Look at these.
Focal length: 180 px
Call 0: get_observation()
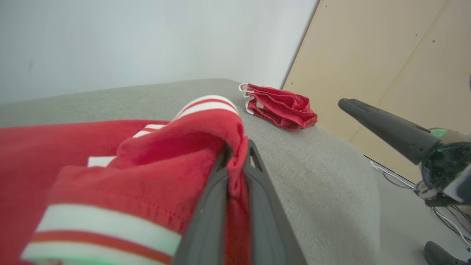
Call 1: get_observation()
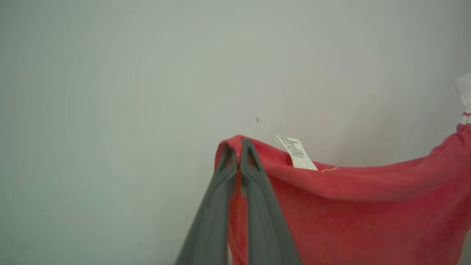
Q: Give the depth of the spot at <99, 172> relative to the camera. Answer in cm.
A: approximately 23.6 cm
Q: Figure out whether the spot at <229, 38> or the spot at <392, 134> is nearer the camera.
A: the spot at <229, 38>
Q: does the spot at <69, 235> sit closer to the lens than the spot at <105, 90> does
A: no
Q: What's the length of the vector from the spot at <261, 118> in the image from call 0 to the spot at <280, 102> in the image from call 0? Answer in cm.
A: approximately 4.6 cm
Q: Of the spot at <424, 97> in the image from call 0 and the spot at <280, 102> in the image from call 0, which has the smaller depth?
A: the spot at <280, 102> in the image from call 0
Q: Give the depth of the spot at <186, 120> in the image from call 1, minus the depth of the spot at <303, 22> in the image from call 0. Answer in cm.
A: -83.9 cm
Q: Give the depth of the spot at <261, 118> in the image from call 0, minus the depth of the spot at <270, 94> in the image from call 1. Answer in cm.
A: 9.5 cm
